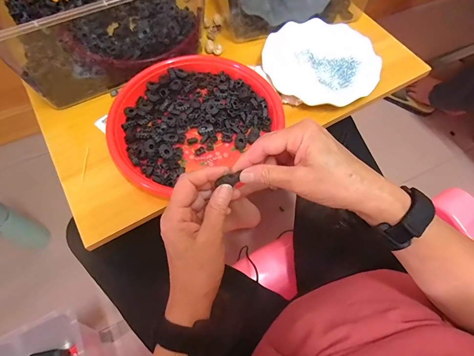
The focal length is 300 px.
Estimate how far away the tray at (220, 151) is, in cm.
44.0
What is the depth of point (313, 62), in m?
0.482
